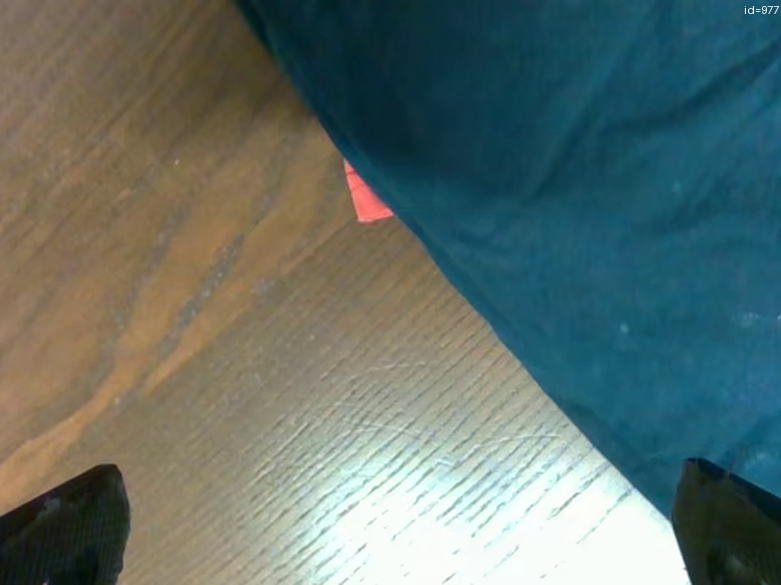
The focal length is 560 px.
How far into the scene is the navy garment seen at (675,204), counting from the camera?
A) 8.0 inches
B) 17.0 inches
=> A) 8.0 inches
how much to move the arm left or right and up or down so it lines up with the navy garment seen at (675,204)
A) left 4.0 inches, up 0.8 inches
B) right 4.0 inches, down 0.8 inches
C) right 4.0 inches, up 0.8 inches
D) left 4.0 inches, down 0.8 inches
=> C) right 4.0 inches, up 0.8 inches
